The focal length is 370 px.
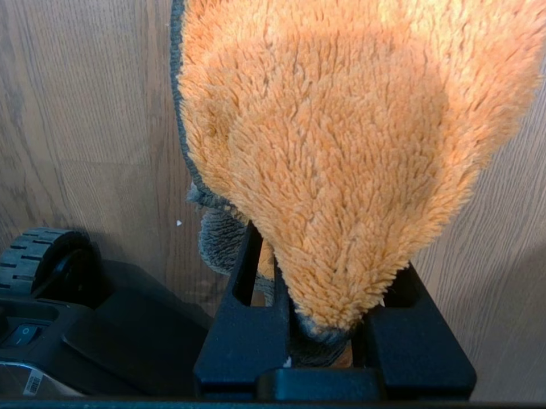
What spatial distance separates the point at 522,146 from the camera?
0.43 metres

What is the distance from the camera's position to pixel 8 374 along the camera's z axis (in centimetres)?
30.8

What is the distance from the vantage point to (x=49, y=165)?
0.49 m

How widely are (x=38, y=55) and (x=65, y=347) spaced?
0.33m

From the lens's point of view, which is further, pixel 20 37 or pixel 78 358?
pixel 20 37

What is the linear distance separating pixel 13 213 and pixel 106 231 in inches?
5.37

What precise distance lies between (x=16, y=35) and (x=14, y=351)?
13.63 inches

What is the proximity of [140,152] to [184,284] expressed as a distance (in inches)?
8.14

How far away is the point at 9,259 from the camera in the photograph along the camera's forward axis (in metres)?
0.43

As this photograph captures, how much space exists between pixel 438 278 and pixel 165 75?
0.45 meters

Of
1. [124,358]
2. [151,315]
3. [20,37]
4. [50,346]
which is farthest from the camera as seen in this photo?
[151,315]

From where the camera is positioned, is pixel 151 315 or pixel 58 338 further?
pixel 151 315

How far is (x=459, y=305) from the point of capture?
20.77 inches

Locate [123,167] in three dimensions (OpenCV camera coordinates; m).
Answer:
(-0.196, -0.048, 0.479)

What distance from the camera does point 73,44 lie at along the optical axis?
0.42 metres

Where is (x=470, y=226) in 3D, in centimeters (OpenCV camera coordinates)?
(26.1, 3.0, 47.4)

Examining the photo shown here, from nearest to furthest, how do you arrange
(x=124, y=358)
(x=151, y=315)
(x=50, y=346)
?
(x=50, y=346) → (x=124, y=358) → (x=151, y=315)

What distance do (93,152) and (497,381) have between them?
0.71m

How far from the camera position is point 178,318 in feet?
1.81

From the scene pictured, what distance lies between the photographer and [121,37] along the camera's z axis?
1.357 ft

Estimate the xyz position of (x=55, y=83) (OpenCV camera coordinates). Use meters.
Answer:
(-0.261, -0.146, 0.442)

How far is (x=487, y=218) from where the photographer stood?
0.47 metres

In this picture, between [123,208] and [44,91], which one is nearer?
[44,91]
